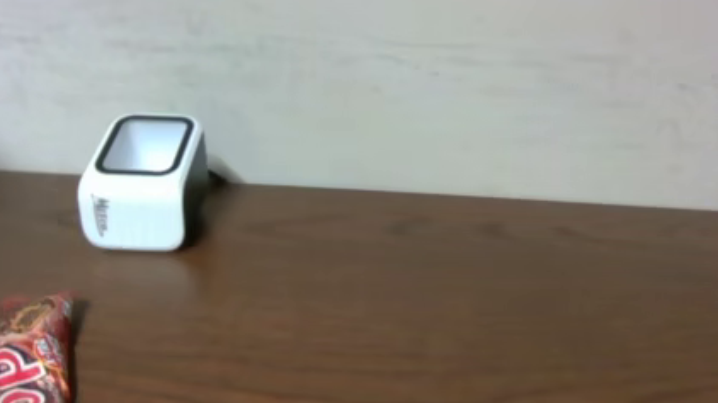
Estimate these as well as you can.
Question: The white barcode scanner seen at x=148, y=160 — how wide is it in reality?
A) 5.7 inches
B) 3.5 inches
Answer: B

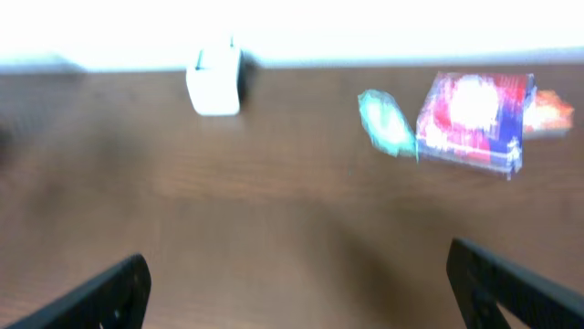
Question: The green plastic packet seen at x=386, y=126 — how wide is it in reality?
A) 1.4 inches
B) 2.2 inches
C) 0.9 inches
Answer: B

